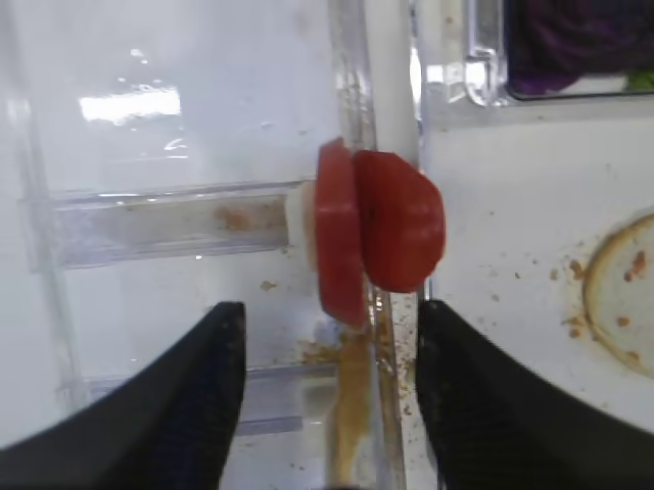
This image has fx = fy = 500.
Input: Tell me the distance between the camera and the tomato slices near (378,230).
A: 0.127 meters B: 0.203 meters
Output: B
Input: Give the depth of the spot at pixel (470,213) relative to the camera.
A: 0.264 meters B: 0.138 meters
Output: A
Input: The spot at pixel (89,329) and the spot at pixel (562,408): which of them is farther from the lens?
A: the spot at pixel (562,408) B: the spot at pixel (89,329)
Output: B
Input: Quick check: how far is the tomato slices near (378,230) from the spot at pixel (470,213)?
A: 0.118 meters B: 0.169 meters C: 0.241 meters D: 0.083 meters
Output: D
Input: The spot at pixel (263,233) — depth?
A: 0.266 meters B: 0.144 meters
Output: A
